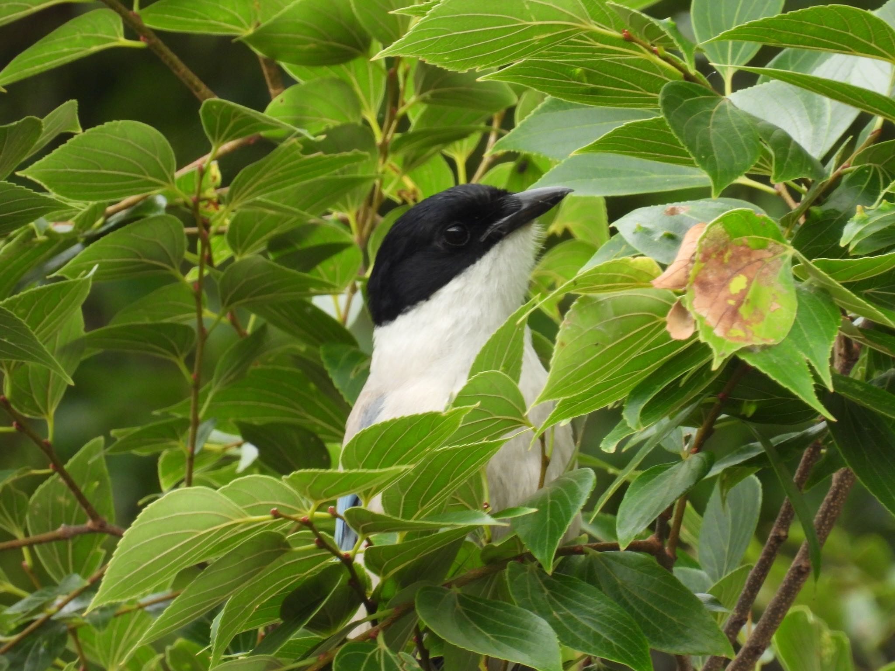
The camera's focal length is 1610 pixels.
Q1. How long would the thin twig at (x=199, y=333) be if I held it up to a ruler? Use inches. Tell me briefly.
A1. Lengthwise, the thin twig at (x=199, y=333) comes in at around 3.7in.

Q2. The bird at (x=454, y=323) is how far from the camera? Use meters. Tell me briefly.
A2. The camera sees the bird at (x=454, y=323) at a depth of 0.534m.

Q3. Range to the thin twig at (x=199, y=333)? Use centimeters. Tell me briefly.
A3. The z-distance from the camera to the thin twig at (x=199, y=333) is 47.2cm.

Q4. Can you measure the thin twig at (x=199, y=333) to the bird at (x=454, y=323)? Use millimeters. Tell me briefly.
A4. The thin twig at (x=199, y=333) and the bird at (x=454, y=323) sit about 98mm from each other.

